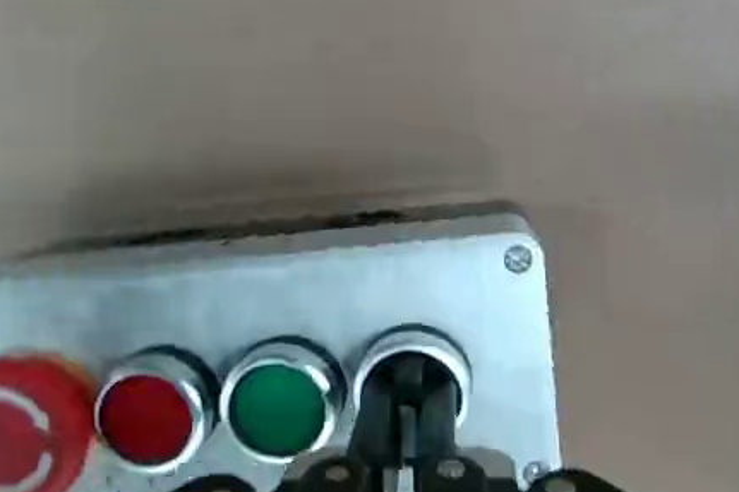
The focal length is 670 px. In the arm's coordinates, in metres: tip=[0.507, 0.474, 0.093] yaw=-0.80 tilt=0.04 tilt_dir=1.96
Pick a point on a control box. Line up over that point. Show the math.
Control box: at (314, 294)
Where the gripper would land: (437, 308)
Offset right in the image ≈ -0.027 m
Offset up in the image ≈ 0.024 m
Image right, in the arm's axes = (cos(yaw), sin(yaw)) = (cos(-0.80), sin(-0.80)) = (0.697, -0.717)
Image up, in the arm's axes = (-sin(yaw), cos(yaw)) = (0.717, 0.697)
Move = offset right × image right + offset up × image up = -0.027 × (0.697, -0.717) + 0.024 × (0.717, 0.697) = (-0.002, 0.036) m
New position = tip + move = (0.507, 0.474) + (-0.002, 0.036) = (0.505, 0.510) m
Length of the move = √((-0.002)² + 0.036²) = 0.036 m
Lined up before the move (within 0.02 m)? 0.036 ≥ 0.02, so no
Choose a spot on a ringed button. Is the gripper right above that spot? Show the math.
Ringed button: at (453, 352)
Where the gripper would land: (437, 308)
Offset right in the image ≈ 0.009 m
Offset up in the image ≈ 0.012 m (as if seen from straight overhead; perspective puts the point's pixel below the landing spot)
Image right, in the arm's axes = (cos(yaw), sin(yaw)) = (cos(-0.80), sin(-0.80)) = (0.697, -0.717)
Image up, in the arm's axes = (-sin(yaw), cos(yaw)) = (0.717, 0.697)
Move = offset right × image right + offset up × image up = 0.009 × (0.697, -0.717) + 0.012 × (0.717, 0.697) = (0.015, 0.002) m
New position = tip + move = (0.507, 0.474) + (0.015, 0.002) = (0.522, 0.476) m
Length of the move = √(0.015² + 0.002²) = 0.015 m
Lined up (within 0.02 m)? 0.015 < 0.02, so yes
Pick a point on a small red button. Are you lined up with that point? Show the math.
Small red button: at (155, 419)
Where the gripper would land: (437, 308)
Offset right in the image ≈ -0.064 m
Offset up in the image ≈ -0.004 m
Image right, in the arm's axes = (cos(yaw), sin(yaw)) = (cos(-0.80), sin(-0.80)) = (0.697, -0.717)
Image up, in the arm's axes = (-sin(yaw), cos(yaw)) = (0.717, 0.697)
Move = offset right × image right + offset up × image up = -0.064 × (0.697, -0.717) + (-0.004) × (0.717, 0.697) = (-0.047, 0.043) m
New position = tip + move = (0.507, 0.474) + (-0.047, 0.043) = (0.460, 0.517) m
Length of the move = √((-0.047)² + 0.043²) = 0.064 m
Lined up (within 0.02 m)? 0.064 ≥ 0.02, so no
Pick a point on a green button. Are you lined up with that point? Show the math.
Green button: at (280, 408)
Where the gripper would land: (437, 308)
Offset right in the image ≈ -0.033 m
Offset up in the image ≈ -0.001 m
Image right, in the arm's axes = (cos(yaw), sin(yaw)) = (cos(-0.80), sin(-0.80)) = (0.697, -0.717)
Image up, in the arm's axes = (-sin(yaw), cos(yaw)) = (0.717, 0.697)
Move = offset right × image right + offset up × image up = -0.033 × (0.697, -0.717) + (-0.001) × (0.717, 0.697) = (-0.024, 0.023) m
New position = tip + move = (0.507, 0.474) + (-0.024, 0.023) = (0.483, 0.497) m
Length of the move = √((-0.024)² + 0.023²) = 0.033 m
Lined up (within 0.02 m)? 0.033 ≥ 0.02, so no
